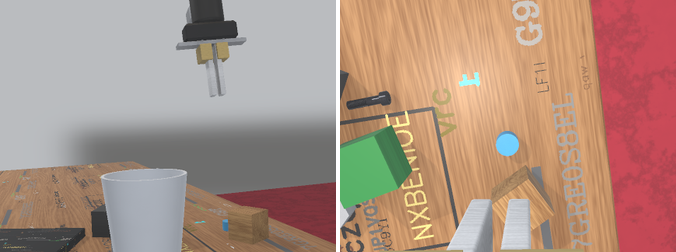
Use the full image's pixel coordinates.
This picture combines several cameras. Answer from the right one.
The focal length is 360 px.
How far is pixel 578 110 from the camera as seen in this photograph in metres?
0.334

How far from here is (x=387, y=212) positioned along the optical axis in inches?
13.77

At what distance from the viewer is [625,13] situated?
117.3 cm

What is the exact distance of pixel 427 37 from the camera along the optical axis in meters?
0.320

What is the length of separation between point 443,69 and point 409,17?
0.052 metres

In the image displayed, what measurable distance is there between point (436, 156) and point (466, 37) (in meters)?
0.110

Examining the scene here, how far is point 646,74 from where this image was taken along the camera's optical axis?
3.979 ft

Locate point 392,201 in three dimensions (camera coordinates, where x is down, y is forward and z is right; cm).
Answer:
(7.0, 34.8, -10.8)

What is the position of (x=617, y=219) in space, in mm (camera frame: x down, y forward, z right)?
(339, 1311, 399)

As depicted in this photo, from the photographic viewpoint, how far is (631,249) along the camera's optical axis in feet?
4.381

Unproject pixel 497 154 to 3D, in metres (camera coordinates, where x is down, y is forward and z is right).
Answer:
(0.027, 0.341, -0.010)

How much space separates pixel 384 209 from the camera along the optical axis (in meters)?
0.349

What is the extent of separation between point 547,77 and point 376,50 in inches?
5.95

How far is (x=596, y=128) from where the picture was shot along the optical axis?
0.337 metres

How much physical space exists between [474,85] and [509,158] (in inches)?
2.93

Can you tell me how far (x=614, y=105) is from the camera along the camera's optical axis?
1231 mm
